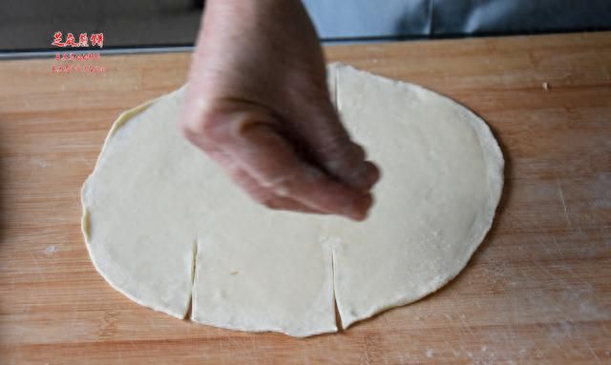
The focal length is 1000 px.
Question: What is the longest dimension of the flattened dough, in centimetres? Use a full sentence.
Answer: Along its longest axis, the flattened dough measures 31.0 cm.

Question: Estimate depth: the flattened dough. Use centimetres. Use a full sentence.
Answer: The distance from the camera to the flattened dough is 73.3 cm.

